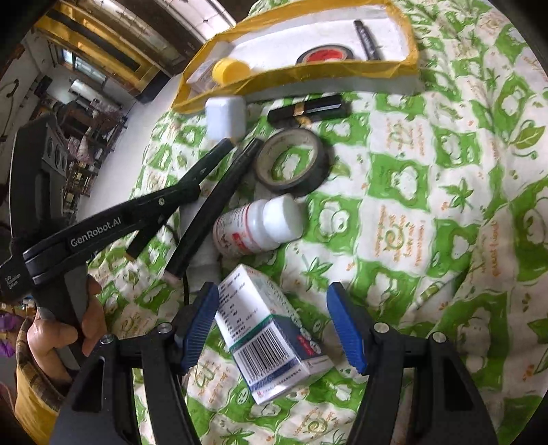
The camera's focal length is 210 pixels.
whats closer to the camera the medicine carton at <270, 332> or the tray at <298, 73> The medicine carton
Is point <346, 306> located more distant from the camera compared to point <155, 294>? Nope
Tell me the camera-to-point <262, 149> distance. 16.4 centimeters
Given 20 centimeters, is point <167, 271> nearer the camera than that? Yep
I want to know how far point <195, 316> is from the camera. 8.1 centimeters
